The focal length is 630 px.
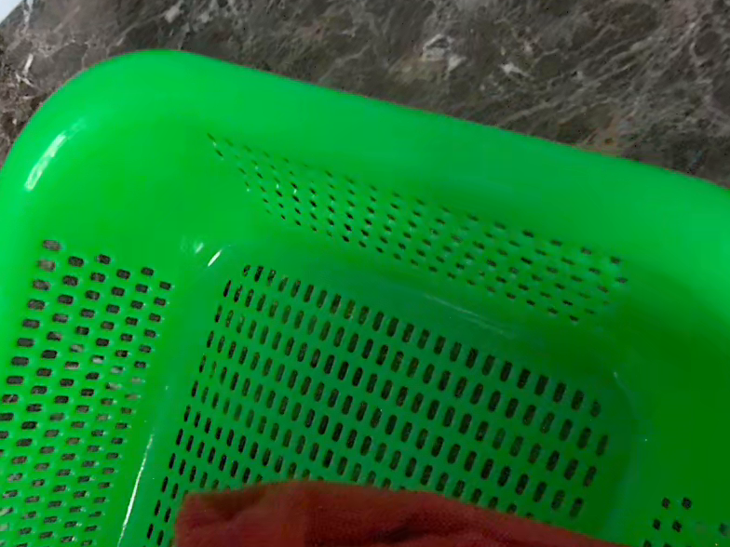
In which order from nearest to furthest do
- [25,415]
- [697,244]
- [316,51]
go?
[697,244]
[25,415]
[316,51]

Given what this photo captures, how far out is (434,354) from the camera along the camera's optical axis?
24.3 centimetres

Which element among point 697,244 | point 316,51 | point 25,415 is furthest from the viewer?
point 316,51

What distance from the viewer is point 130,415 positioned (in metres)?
0.265

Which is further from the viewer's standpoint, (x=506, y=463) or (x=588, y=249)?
(x=506, y=463)

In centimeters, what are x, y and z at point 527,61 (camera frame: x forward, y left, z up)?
(26.3, -5.8, 7.2)

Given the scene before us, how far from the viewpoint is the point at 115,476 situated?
26.6 cm

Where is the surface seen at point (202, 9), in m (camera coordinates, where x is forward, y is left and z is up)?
(0.306, 0.079, 0.114)

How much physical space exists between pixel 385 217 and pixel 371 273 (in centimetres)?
4.7

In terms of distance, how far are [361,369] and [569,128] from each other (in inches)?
4.46

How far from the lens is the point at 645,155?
0.248m

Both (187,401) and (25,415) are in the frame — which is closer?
(25,415)

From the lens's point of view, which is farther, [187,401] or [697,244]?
[187,401]

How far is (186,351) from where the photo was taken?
275 mm

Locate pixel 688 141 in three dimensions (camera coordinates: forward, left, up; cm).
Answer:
(24.5, -10.8, 4.0)

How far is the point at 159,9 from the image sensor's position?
313 mm

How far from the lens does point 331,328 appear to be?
0.842 ft

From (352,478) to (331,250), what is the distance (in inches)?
3.38

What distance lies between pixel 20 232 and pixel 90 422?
0.277 feet

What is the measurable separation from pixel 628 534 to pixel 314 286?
0.462ft

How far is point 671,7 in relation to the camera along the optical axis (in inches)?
9.92

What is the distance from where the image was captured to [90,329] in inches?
9.60

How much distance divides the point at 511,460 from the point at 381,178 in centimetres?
11.0
